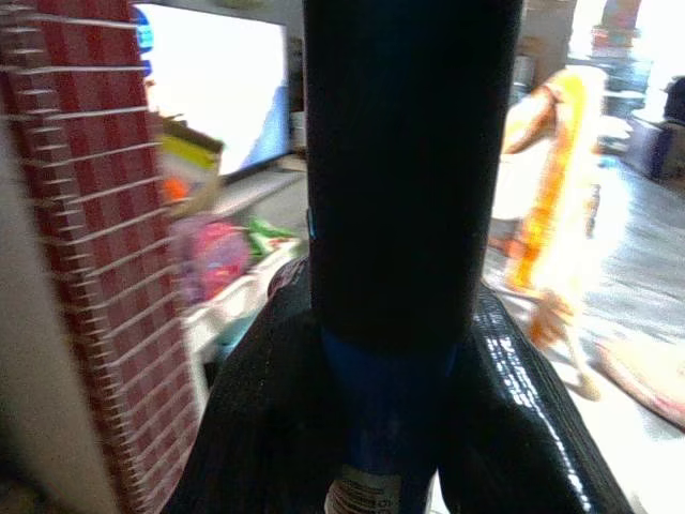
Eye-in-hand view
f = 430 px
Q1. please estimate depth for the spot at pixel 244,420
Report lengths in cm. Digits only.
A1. 5.5

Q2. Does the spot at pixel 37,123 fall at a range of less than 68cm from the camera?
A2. Yes

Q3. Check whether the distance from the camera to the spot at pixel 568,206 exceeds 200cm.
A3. No

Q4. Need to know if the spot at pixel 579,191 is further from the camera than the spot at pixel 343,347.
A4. Yes

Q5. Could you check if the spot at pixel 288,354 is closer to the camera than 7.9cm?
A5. Yes

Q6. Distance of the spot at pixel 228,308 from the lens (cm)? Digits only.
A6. 94.4

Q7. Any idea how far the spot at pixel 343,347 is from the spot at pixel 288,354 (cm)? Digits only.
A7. 0.8

